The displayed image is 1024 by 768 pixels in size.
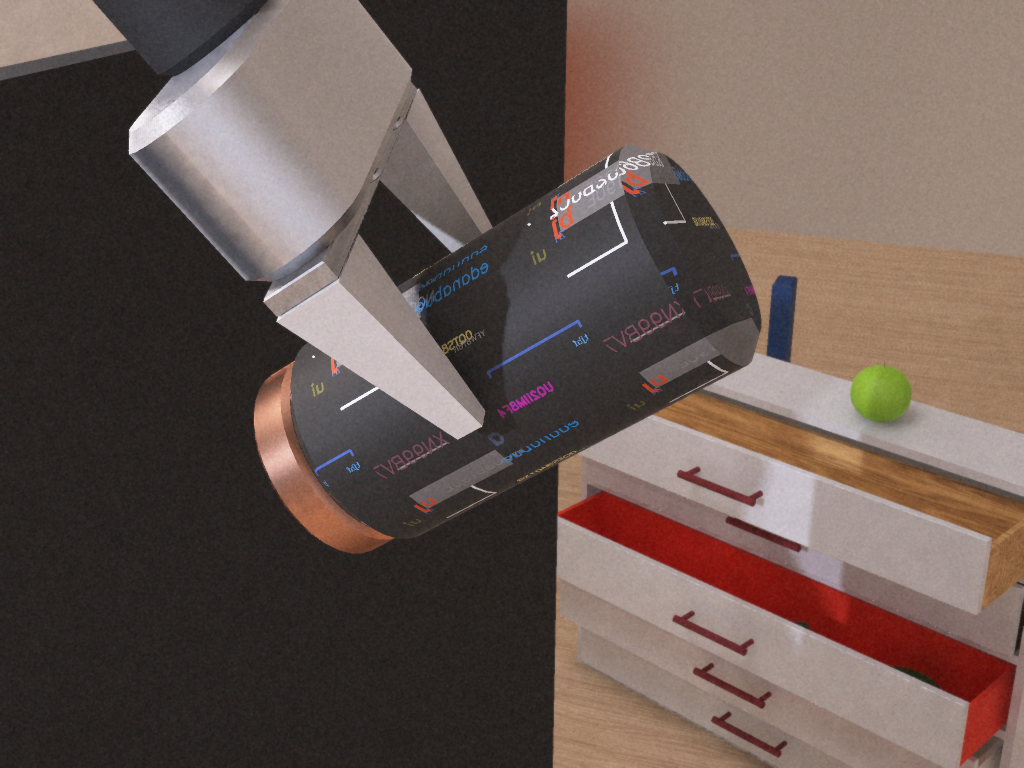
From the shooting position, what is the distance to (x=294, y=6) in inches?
13.76

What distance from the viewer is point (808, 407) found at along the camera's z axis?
6.284ft

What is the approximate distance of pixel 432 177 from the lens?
411 mm

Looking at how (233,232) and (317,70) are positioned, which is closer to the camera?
(233,232)

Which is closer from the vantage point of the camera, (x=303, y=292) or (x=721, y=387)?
(x=303, y=292)

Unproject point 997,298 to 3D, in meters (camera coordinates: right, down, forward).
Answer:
(1.557, -0.274, 4.296)

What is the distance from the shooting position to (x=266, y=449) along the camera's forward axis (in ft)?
1.321

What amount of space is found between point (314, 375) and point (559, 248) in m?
0.088

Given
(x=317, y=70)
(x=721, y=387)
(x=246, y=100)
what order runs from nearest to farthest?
(x=246, y=100) < (x=317, y=70) < (x=721, y=387)

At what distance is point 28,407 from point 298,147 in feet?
0.795

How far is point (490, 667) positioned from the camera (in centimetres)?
108.3

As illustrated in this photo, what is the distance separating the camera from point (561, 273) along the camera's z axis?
35.6 centimetres

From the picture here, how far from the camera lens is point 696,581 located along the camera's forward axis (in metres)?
1.958

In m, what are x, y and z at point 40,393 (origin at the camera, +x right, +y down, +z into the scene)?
(-0.182, 0.004, 0.516)

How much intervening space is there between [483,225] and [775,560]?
165.8cm

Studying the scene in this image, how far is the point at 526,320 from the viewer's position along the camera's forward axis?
14.18 inches

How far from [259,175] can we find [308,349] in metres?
0.101
